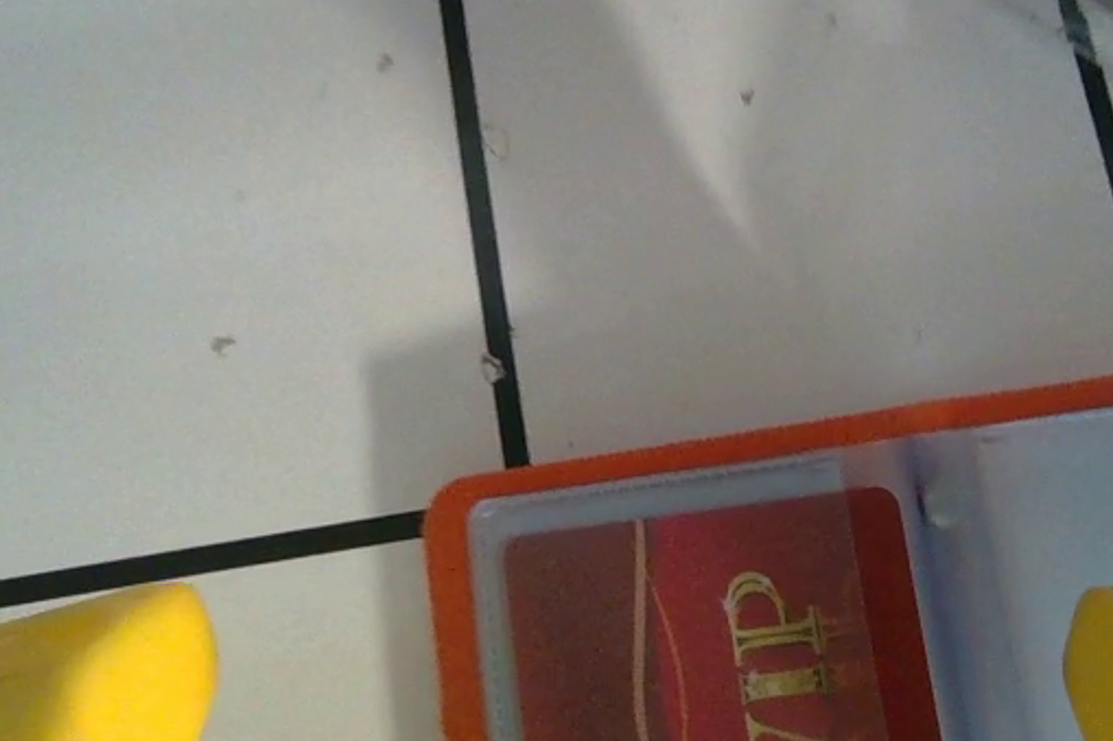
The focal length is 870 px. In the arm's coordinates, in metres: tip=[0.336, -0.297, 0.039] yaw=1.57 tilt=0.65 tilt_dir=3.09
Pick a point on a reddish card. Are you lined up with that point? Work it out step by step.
Reddish card: at (700, 650)
Spot straight below the gripper: (630, 600)
Offset right in the image ≈ 0.009 m
Offset up in the image ≈ -0.006 m
Image right, in the arm's axes = (cos(yaw), sin(yaw)) = (cos(1.57), sin(1.57)) = (0.001, 1.000)
Image up, in the arm's axes = (-sin(yaw), cos(yaw)) = (-1.000, 0.001)
Move = offset right × image right + offset up × image up = 0.009 × (0.001, 1.000) + (-0.006) × (-1.000, 0.001) = (0.006, 0.009) m
Goal = tip + move = (0.336, -0.297) + (0.006, 0.009) = (0.342, -0.288) m
Length of the move = √(0.006² + 0.009²) = 0.011 m
Lined up (within 0.02 m)? 0.011 < 0.02, so yes
